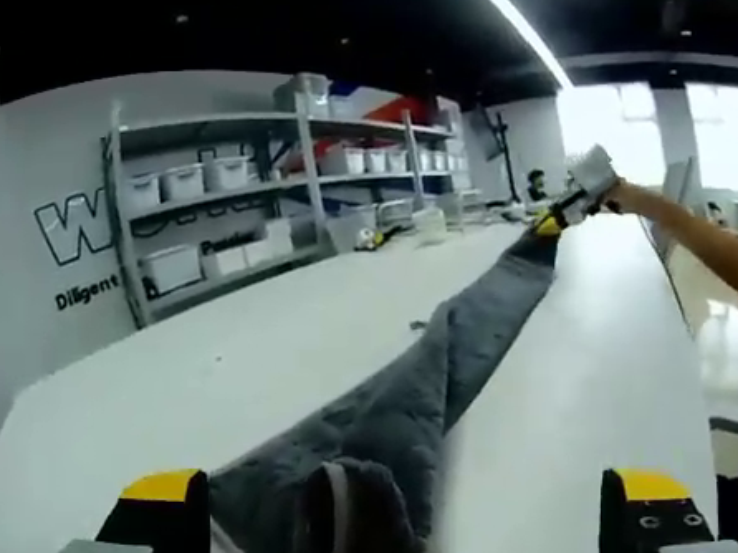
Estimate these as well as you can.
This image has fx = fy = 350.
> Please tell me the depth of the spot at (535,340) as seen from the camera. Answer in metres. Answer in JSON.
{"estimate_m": 0.361}
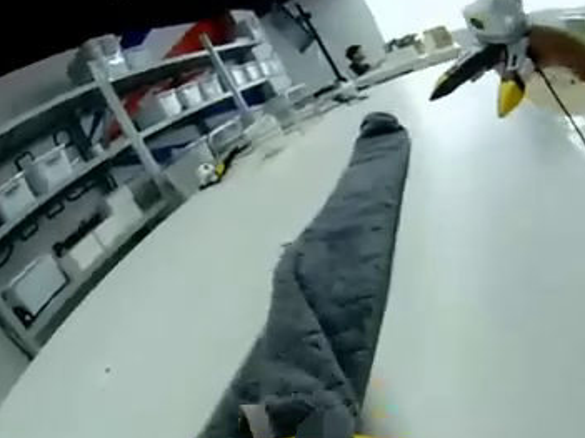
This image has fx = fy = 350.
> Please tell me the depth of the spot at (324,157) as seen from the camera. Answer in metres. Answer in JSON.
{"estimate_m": 0.799}
